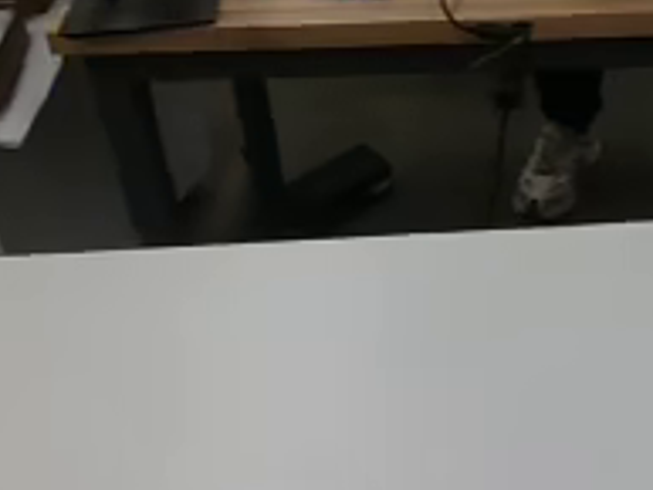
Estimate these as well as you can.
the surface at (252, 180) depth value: 6.9 ft
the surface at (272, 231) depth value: 6.5 ft
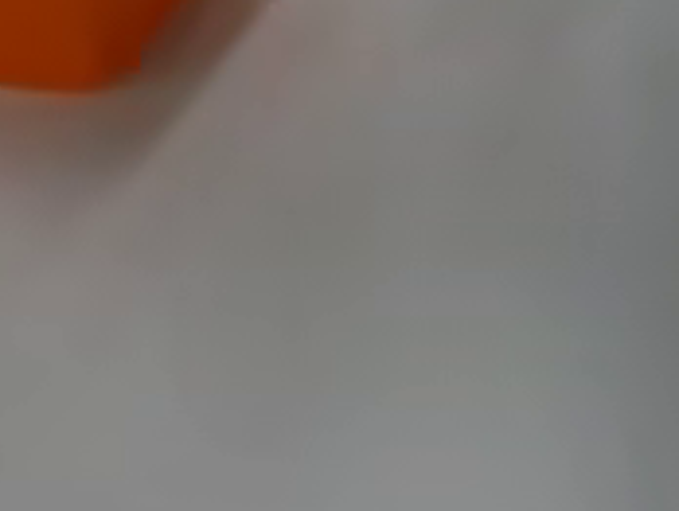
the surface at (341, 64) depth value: 1.5 ft
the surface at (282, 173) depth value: 1.4 ft
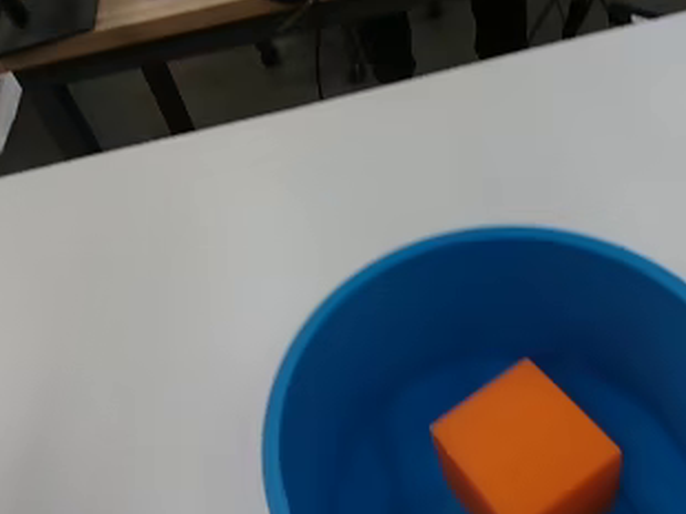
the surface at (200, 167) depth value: 1.7 ft
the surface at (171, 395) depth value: 1.3 ft
